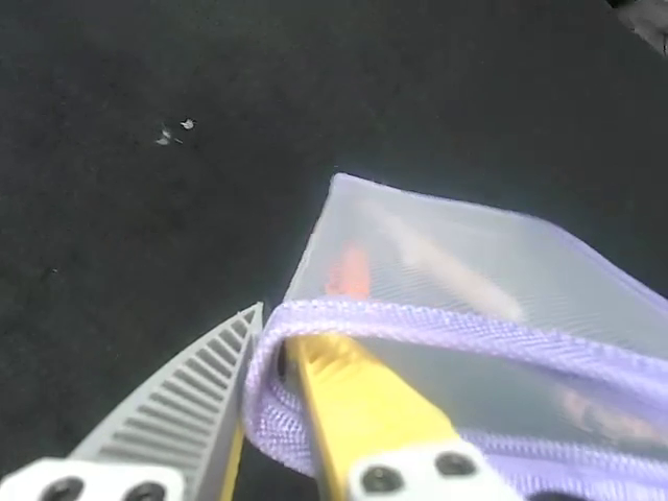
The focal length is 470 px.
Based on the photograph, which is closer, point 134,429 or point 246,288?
point 134,429

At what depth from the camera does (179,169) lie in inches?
10.79

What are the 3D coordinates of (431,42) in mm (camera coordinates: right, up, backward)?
(70, 129, -305)

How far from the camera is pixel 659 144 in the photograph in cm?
32.9

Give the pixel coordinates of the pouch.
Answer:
[586,302]

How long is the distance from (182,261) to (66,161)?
8.3cm

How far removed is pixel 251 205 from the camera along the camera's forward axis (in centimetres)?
28.1

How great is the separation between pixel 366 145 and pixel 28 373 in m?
0.230

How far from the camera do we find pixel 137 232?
0.268m

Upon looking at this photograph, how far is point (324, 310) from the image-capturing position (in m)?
0.119

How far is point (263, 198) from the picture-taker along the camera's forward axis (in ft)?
0.926

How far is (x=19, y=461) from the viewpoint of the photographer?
252 millimetres

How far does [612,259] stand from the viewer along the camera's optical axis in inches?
12.52

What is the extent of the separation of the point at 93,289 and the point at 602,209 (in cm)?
32.2

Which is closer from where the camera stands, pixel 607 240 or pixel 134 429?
pixel 134 429

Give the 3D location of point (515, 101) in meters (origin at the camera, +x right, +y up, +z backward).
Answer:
(0.126, 0.094, -0.313)

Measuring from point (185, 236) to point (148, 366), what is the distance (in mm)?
75

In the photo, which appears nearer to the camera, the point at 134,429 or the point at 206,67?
the point at 134,429
